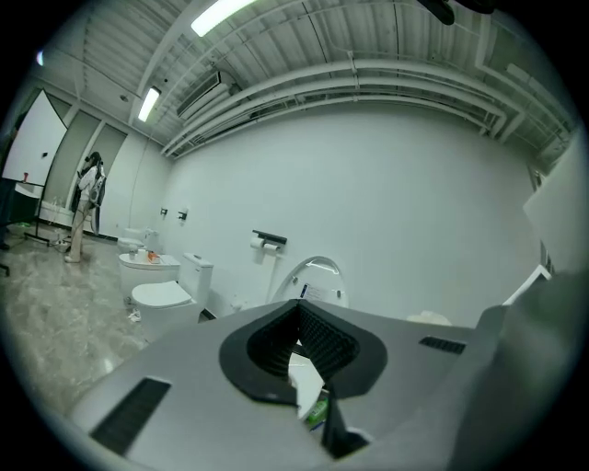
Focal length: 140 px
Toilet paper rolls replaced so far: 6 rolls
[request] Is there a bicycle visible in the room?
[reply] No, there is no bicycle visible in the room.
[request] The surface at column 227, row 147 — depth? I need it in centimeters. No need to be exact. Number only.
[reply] 178
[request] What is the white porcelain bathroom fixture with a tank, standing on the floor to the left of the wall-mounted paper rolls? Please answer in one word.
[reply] Toilet
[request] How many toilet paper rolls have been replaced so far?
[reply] 6 rolls
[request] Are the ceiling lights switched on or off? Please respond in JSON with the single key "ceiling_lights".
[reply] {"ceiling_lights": "on"}
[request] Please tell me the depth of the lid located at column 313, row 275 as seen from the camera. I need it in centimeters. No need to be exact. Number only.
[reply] 79
